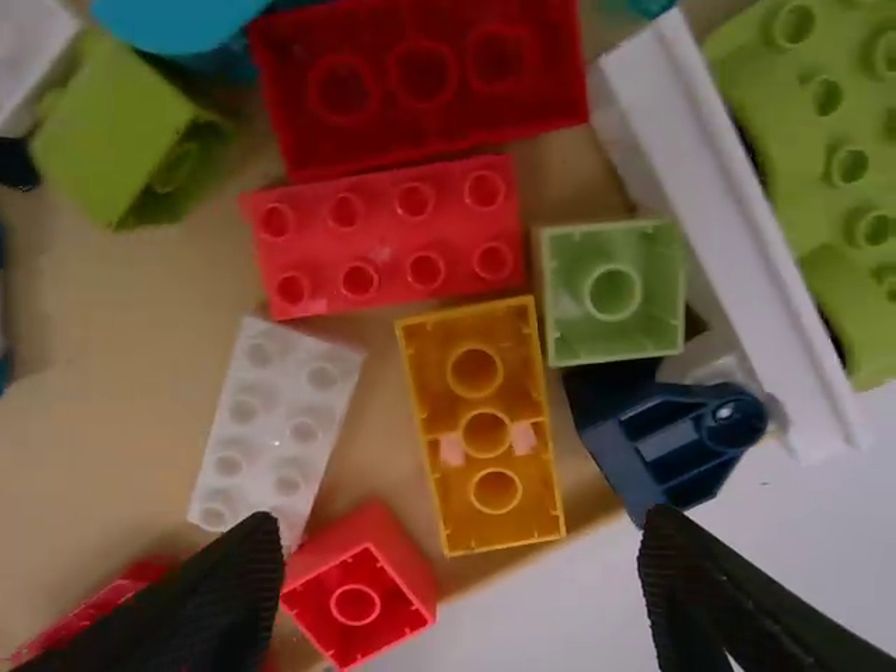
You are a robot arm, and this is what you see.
1. Report the distance the white brick seen at x=273, y=427 lies ahead of the fingertips along the gripper's heading. [cm]
4.9
2. how to center the jaws on the light green block? left or right, up or down, how much
[cm] Positive means right and up.
[3.5, 2.6]
3. Is the white brick seen at x=273, y=427 to your left, gripper-wise?
Yes.
4. How far ahead of your fingertips is the orange brick seen at x=486, y=433, counting only the way the gripper faces (cm)?
4.2
5. how far sideways is the orange brick seen at x=486, y=433 from the tool tip
[cm] Count right as positive.
0.6
